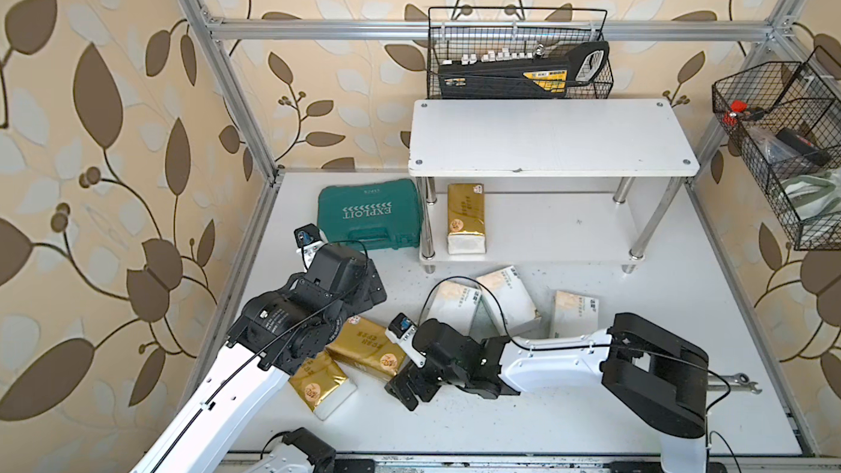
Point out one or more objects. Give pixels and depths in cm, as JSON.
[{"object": "white two-tier shelf", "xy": [562, 182], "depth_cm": 123.3}]
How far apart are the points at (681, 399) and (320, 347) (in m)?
0.401
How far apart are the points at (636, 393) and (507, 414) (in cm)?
42.2
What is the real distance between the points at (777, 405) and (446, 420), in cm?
63.2
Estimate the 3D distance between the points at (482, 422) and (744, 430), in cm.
48.0
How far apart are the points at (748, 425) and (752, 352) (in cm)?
15.5
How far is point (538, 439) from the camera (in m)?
0.803
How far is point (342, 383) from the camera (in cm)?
80.3
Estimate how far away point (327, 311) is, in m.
0.516
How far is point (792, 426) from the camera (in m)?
0.824
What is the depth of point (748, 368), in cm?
90.5
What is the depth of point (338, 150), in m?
1.203
